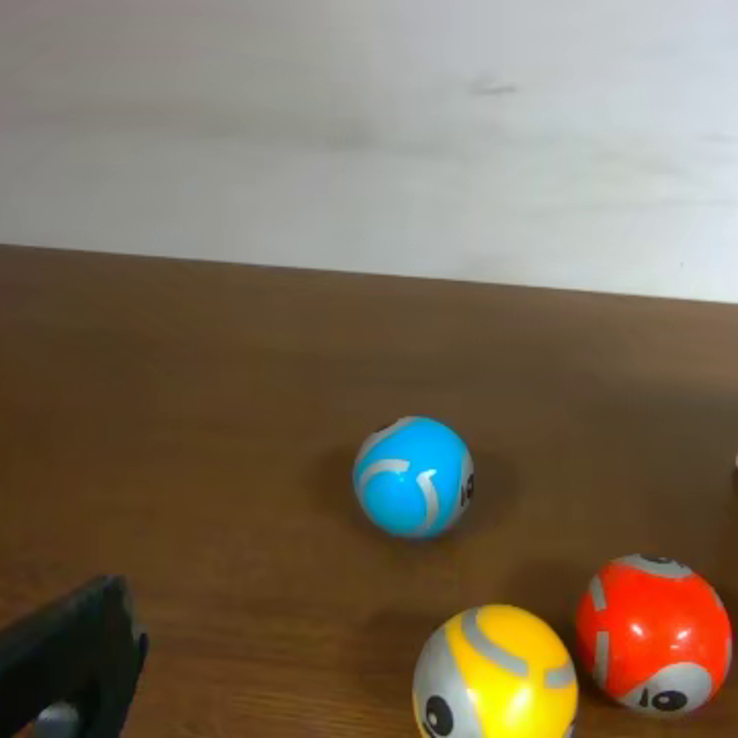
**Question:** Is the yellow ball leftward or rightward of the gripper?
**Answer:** Right.

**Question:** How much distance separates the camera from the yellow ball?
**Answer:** 21.8 centimeters.

